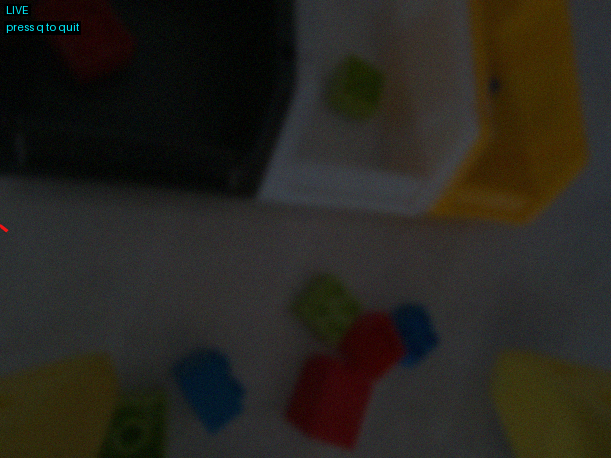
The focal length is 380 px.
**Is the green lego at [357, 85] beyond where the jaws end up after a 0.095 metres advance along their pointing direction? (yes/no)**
Yes

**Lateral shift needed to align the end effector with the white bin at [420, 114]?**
0.082 metres to the right

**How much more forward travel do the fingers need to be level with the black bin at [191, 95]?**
0.168 metres

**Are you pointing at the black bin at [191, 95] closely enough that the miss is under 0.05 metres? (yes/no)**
No

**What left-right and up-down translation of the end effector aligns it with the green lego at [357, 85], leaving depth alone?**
0.040 metres to the right, 0.048 metres up

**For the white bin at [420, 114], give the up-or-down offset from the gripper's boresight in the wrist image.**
0.031 metres up

